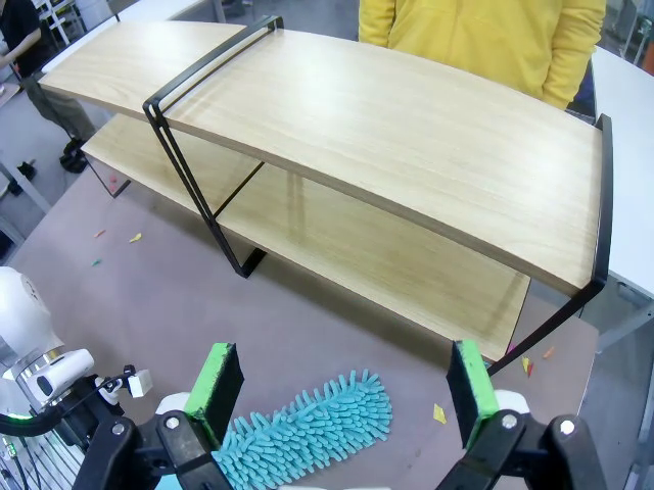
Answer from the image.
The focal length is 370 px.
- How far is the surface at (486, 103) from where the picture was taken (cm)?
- 29.6 centimeters
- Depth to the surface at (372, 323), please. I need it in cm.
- 56.8 centimeters
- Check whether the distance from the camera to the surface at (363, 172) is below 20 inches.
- yes
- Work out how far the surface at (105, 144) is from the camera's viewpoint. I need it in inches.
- 24.4 inches
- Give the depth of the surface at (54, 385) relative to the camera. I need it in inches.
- 11.9 inches
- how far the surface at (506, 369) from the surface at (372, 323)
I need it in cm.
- 21.9 centimeters
